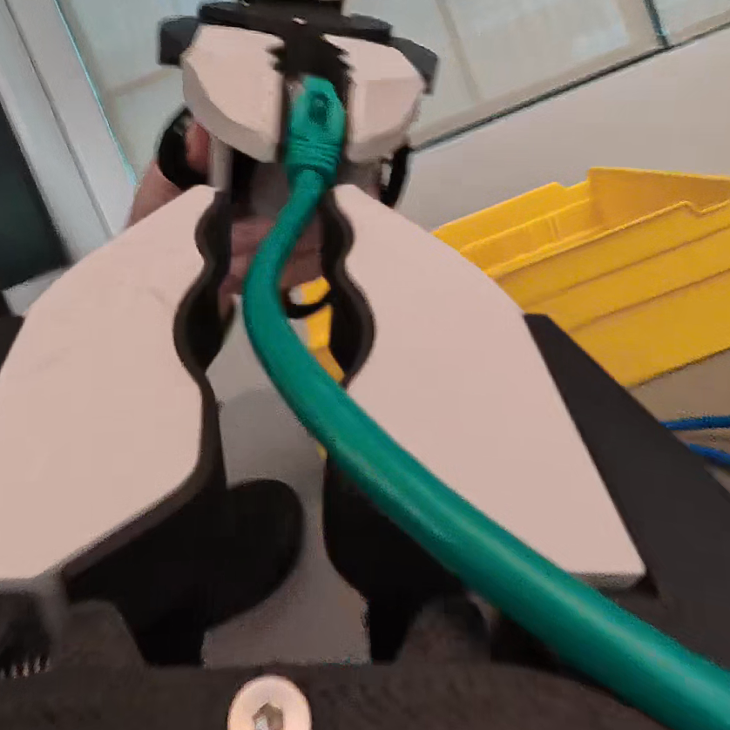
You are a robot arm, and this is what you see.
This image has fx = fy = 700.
Operator: Distance, the spot at (715, 422) to the spot at (58, 169)? Answer in inches. Round it.
Robot: 105 inches
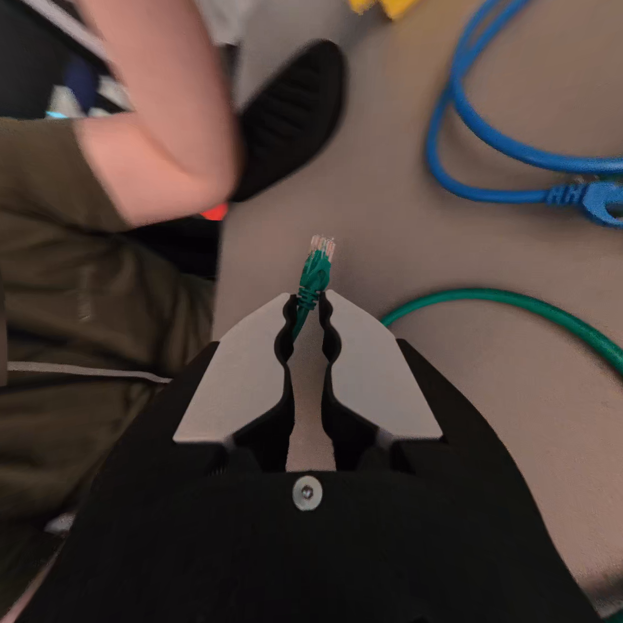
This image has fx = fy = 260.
Operator: Distance, the spot at (362, 124) to the spot at (172, 597)? Answer in inches. Round it.
Robot: 11 inches
